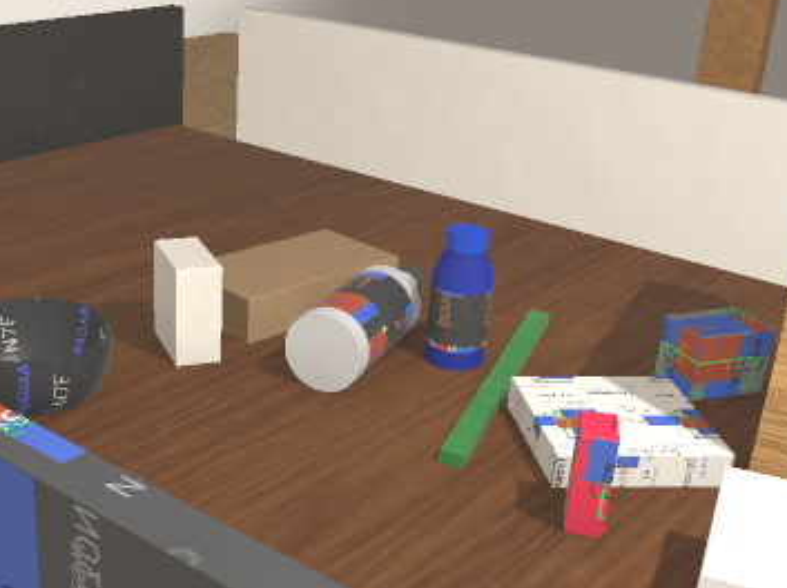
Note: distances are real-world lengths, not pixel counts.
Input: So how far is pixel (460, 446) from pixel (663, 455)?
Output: 125 millimeters
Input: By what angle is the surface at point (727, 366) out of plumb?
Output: 0°
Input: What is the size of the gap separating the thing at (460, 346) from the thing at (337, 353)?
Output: 11 millimeters
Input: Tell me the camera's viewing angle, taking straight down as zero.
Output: 69°
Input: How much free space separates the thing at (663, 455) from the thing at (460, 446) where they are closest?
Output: 5 millimeters
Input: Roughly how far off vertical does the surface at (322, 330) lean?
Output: 0°
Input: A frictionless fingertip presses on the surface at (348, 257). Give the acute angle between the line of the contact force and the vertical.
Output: 1°
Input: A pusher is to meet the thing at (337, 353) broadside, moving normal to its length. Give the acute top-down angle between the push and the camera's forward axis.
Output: 68°
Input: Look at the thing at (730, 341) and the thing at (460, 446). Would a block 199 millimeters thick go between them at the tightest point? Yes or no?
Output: No
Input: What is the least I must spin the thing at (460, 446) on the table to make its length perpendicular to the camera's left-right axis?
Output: 16°
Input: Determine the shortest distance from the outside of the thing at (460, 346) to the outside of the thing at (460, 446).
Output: 13 millimeters
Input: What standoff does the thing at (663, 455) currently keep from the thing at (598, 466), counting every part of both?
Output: 18 millimeters
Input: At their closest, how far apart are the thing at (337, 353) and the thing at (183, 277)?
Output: 55 millimeters
